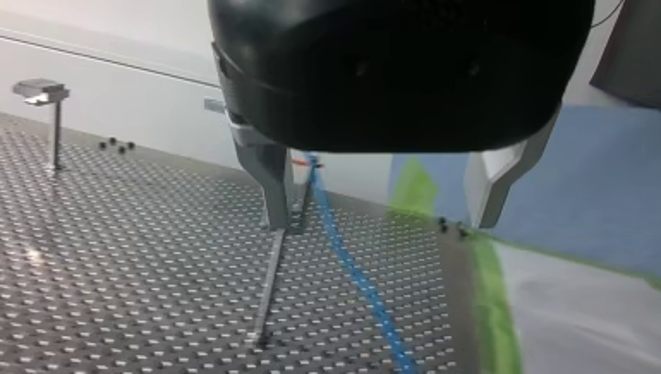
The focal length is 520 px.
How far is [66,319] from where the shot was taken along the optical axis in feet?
1.375

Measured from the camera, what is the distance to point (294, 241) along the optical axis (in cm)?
63.5

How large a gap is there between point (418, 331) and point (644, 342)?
325mm

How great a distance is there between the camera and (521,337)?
541 mm

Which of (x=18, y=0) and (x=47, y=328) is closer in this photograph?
(x=47, y=328)

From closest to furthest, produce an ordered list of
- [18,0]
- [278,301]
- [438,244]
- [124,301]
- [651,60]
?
[124,301], [278,301], [438,244], [651,60], [18,0]

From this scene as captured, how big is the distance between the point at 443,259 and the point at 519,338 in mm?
160

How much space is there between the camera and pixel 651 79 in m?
1.163

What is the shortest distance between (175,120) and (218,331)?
3.111 feet

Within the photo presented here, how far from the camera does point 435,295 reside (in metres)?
0.580

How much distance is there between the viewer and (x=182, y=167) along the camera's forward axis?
0.788 metres

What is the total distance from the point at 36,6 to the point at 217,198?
1.161 metres

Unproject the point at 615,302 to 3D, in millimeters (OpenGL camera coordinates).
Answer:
(382, -155, -692)

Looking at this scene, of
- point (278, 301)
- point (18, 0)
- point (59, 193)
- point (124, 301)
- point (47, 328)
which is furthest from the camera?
point (18, 0)

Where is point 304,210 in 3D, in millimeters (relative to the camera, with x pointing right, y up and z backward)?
(-36, -32, -727)

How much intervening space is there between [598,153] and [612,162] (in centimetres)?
3.2

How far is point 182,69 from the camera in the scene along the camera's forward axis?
4.220 feet

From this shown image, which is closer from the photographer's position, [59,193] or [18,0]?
[59,193]

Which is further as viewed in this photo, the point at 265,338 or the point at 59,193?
the point at 59,193

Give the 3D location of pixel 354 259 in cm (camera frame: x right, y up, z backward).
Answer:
(2.9, -8.7, -61.9)

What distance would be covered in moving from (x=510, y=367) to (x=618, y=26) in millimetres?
1107

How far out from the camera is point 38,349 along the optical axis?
383mm

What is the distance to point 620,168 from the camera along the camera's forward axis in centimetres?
103.2
